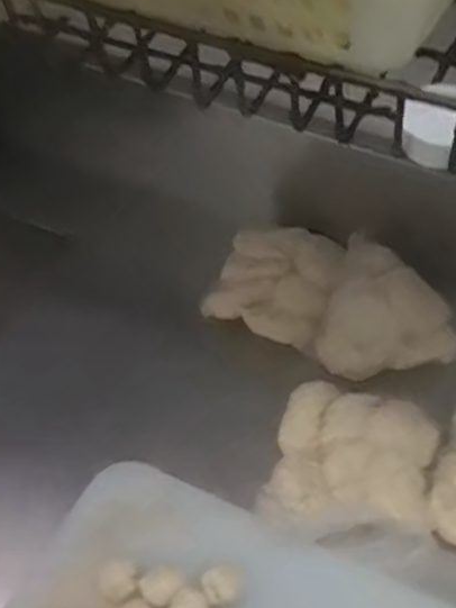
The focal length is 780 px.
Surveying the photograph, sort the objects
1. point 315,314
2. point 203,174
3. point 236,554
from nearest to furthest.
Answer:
point 236,554 → point 315,314 → point 203,174

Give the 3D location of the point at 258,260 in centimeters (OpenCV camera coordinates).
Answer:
(3.2, -4.5, 80.4)

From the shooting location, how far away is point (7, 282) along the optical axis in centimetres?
152.4

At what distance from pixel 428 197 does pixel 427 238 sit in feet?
0.155

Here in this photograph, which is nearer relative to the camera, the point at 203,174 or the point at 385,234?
the point at 385,234

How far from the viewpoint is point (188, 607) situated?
58.7cm

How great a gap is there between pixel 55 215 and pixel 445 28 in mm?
1116

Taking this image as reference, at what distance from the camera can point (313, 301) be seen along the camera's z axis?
763 mm

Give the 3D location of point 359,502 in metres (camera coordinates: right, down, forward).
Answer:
(0.109, 0.164, 0.634)

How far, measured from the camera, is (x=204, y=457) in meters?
0.729

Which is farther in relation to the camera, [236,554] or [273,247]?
[273,247]

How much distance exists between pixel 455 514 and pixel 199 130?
837 mm

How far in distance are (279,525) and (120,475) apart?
146mm

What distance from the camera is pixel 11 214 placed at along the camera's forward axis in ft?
4.512

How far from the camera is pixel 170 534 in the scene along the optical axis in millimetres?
643

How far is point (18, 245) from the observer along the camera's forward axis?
57.25 inches

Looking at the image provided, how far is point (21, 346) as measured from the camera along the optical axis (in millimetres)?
756

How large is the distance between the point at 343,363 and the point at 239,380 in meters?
0.103

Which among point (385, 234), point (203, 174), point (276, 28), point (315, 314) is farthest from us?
point (203, 174)

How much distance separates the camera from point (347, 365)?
0.713m

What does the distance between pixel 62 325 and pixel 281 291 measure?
0.214 meters

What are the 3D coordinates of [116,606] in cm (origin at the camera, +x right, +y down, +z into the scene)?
(-8.3, 22.6, 59.1)

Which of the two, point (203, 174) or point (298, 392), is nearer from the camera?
point (298, 392)
